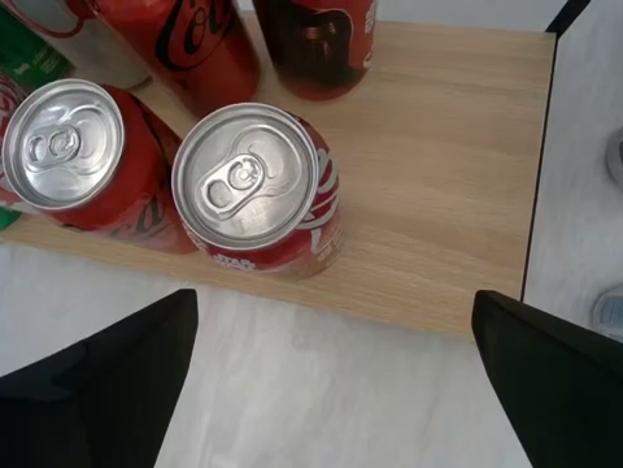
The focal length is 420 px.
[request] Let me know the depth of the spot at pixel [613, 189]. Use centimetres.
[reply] 29.6 cm.
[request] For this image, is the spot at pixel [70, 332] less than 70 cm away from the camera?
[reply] Yes.
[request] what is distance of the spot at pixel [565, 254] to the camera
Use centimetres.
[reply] 29.2 cm.
